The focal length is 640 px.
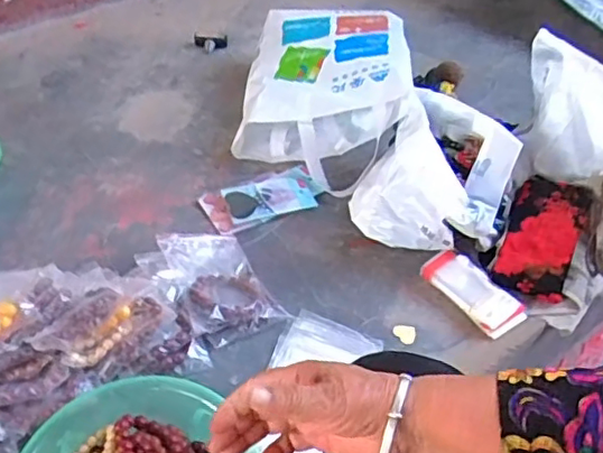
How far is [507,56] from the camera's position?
133.8 centimetres

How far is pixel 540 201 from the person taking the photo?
91.8cm

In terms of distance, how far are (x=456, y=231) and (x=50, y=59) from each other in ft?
3.000

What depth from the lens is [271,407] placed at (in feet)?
1.339

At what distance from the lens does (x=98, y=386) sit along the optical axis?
0.721 meters

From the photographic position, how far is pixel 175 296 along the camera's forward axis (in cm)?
80.4

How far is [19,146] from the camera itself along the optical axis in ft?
3.573

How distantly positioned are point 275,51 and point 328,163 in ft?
0.806

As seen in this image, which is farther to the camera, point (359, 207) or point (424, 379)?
point (359, 207)

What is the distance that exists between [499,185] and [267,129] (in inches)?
16.14

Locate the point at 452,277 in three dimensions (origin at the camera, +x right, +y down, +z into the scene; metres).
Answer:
(0.207, 0.070, 0.872)

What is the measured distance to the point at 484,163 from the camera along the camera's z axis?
0.871 m

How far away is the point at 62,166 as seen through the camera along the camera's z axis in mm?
1052

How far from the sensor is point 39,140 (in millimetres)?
1103

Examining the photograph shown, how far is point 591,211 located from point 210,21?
967 mm

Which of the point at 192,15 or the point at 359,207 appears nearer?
the point at 359,207

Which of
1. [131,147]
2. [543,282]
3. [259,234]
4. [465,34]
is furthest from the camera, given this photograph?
[465,34]

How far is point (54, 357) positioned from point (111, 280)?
0.137 metres

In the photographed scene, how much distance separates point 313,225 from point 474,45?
0.673 m

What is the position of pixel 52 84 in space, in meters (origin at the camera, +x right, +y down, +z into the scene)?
(-0.483, -0.275, 1.232)

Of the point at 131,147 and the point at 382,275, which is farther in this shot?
the point at 131,147

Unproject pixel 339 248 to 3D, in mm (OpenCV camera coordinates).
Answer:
(55, 32, 933)

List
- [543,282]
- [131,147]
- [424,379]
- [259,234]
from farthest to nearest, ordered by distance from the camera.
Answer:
1. [131,147]
2. [259,234]
3. [543,282]
4. [424,379]
